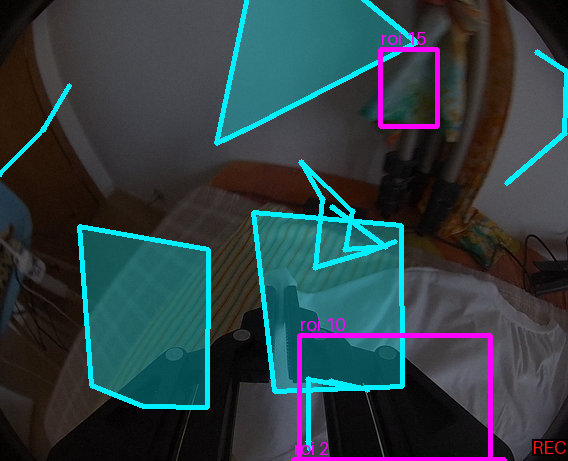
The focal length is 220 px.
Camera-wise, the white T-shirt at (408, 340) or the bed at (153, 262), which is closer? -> The white T-shirt.
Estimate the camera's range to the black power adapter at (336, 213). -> 21.8 cm.
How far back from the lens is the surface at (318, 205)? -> 23.1 cm.
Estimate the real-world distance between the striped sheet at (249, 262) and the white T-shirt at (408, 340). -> 15.4 cm.
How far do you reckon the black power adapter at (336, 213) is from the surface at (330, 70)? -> 15.2 cm.
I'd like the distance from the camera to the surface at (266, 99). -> 23.3 cm.
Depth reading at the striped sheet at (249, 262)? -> 20.1 cm.
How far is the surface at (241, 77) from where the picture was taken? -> 21.9 cm.
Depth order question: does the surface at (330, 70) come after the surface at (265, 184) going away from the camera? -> Nope.
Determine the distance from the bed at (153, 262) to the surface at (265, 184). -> 17.7 cm.
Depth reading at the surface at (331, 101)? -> 20.0 cm.
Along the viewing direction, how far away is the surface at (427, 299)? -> 14.1 cm.
